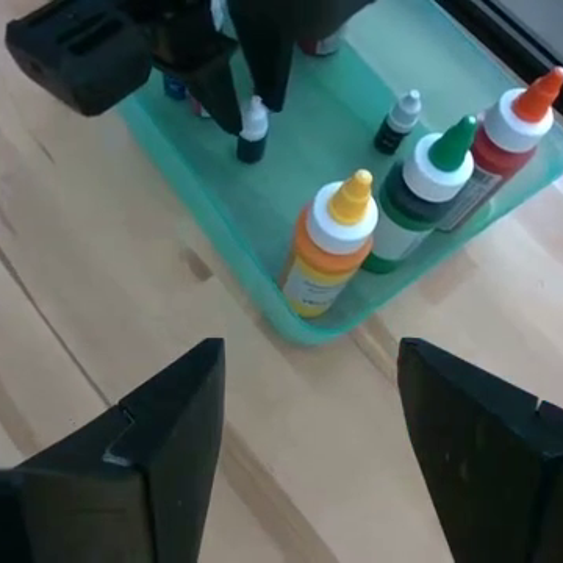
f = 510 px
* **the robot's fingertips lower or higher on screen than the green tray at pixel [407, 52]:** lower
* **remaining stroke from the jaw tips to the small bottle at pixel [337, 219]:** 4 inches
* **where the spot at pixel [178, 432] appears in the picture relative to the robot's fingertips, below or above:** below
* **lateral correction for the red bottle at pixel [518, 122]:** 4 inches right
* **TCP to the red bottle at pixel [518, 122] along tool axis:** 5 inches
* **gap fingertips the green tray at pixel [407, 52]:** 13 inches
